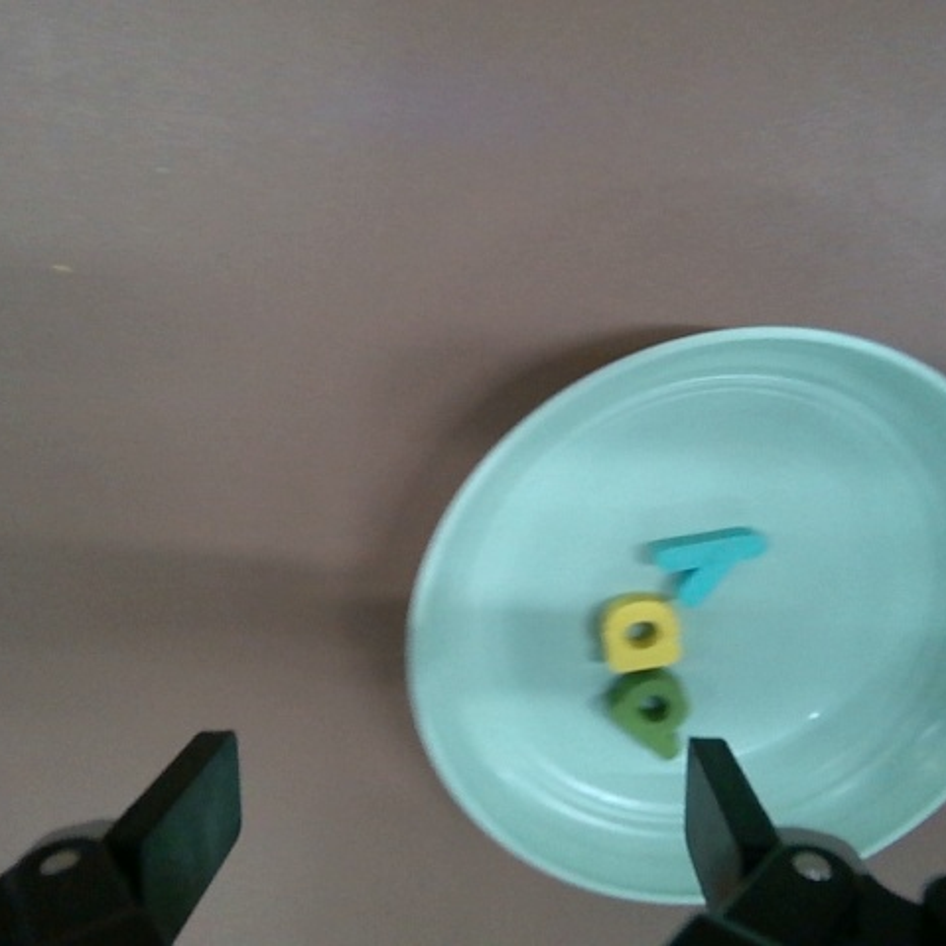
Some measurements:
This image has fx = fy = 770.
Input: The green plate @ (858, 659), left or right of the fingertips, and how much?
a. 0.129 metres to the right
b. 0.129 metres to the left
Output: a
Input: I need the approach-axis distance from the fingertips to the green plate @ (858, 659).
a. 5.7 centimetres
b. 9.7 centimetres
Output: b
